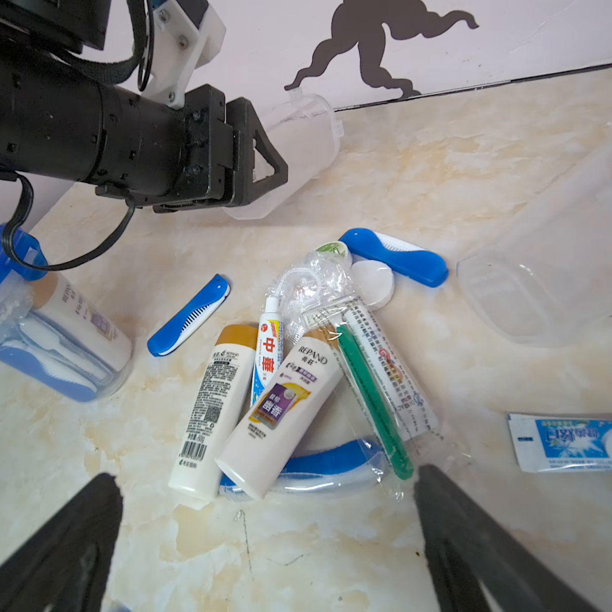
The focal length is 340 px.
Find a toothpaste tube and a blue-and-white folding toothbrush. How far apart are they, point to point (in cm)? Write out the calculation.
Toothpaste tube: pixel (556, 444), depth ≈ 18.3 cm
Blue-and-white folding toothbrush: pixel (193, 315), depth ≈ 33.6 cm
Gap in the image plane ≈ 23.4 cm
Depth gap = 33.6 − 18.3 = 15.3 cm
Total distance = √(gap in the image plane² + depth gap²) = √(23.4² + 15.3²) = 28.0 cm
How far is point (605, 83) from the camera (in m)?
0.34
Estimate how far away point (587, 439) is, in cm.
17.7
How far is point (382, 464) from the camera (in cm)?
20.4
